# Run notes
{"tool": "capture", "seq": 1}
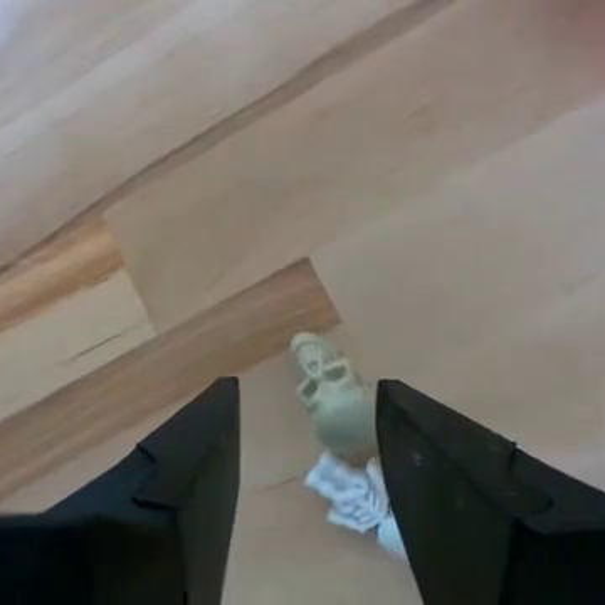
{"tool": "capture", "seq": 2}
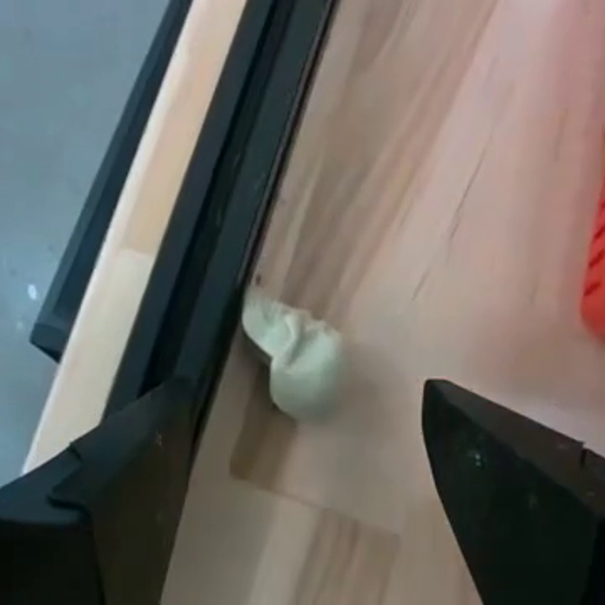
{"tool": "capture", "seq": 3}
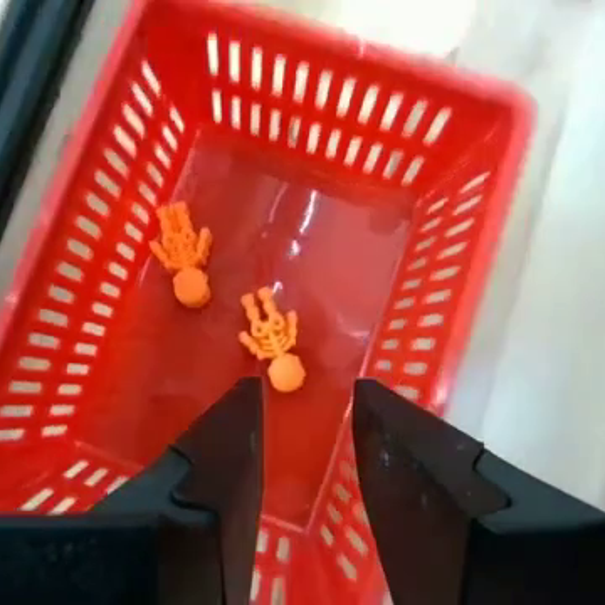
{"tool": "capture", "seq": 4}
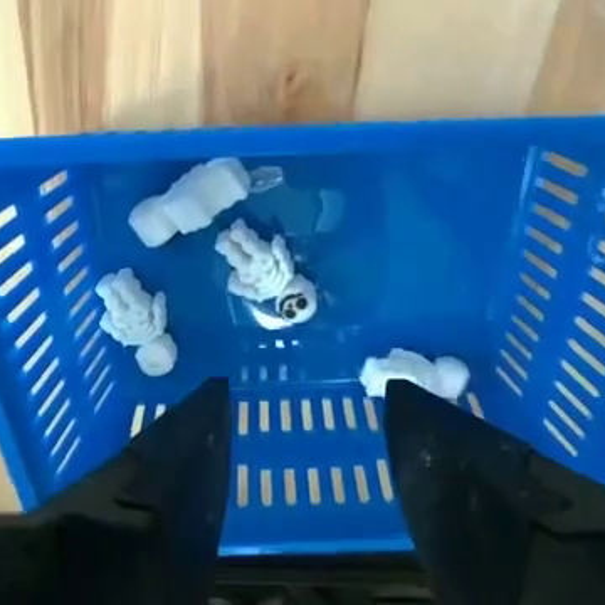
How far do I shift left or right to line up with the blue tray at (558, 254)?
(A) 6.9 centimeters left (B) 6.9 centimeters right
B
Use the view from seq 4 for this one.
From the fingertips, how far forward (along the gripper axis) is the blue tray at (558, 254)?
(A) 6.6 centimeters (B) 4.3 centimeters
B
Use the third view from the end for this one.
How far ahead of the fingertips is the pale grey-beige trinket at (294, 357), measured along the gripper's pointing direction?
1.8 centimeters
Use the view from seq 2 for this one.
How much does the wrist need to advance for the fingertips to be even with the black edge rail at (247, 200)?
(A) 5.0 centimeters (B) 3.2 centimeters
B
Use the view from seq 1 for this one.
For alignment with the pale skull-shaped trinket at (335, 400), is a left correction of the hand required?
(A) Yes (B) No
B
